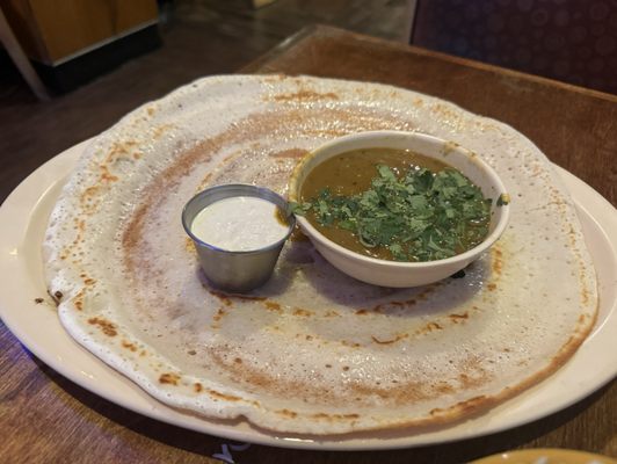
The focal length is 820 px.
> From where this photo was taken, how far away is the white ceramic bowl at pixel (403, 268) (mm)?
415mm.
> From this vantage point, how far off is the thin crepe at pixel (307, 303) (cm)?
44.0cm.
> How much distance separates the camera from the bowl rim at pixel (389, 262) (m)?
0.416m.
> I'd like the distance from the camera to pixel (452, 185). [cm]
46.8cm.
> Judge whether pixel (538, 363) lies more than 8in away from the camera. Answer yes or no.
Yes.
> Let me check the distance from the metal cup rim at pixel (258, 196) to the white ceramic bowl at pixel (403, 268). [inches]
3.9in.
